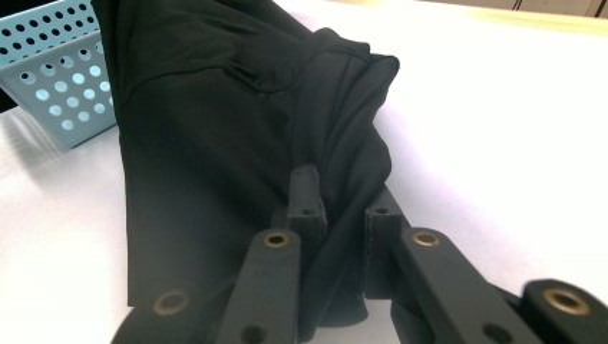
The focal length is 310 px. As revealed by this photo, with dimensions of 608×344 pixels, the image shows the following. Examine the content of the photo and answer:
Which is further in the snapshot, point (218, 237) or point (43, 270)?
point (43, 270)

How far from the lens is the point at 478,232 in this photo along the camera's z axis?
174 millimetres

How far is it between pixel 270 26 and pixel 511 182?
6.97 inches

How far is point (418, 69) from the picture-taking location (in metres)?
0.304

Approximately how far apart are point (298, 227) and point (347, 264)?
2.0 cm

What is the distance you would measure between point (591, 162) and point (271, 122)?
203mm

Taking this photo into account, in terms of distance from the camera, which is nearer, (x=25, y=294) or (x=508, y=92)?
(x=25, y=294)

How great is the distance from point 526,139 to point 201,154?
217mm

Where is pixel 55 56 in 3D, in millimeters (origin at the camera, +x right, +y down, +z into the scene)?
(-201, -93, 250)

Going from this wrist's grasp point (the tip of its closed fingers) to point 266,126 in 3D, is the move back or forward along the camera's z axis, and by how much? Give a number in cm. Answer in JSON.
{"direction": "forward", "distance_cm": 4.8}

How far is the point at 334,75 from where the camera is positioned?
0.147 metres

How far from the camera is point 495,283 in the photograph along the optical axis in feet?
0.503

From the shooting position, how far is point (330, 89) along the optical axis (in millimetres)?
141

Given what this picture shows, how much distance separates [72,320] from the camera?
0.174 meters

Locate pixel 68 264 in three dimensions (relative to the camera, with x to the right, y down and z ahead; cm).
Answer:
(-15.4, 6.1, 20.2)

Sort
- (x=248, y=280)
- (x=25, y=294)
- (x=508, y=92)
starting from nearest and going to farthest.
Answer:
(x=248, y=280) → (x=25, y=294) → (x=508, y=92)

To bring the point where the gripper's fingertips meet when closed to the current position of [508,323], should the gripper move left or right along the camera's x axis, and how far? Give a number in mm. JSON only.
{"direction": "right", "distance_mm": 23}

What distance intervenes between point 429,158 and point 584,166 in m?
0.091

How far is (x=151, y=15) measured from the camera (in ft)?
0.618

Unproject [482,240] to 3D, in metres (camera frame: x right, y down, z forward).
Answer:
(0.098, 0.038, 0.170)

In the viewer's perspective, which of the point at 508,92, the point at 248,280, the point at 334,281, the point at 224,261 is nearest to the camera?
the point at 248,280

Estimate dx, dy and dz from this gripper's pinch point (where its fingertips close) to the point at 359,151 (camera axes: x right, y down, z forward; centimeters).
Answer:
(1.2, -1.4, 0.2)

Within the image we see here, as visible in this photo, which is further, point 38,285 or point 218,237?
point 38,285

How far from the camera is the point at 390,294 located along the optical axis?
0.081m

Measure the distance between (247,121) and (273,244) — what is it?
102mm

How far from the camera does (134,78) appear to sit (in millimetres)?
176

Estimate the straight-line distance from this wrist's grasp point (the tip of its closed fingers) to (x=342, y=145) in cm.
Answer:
1.7
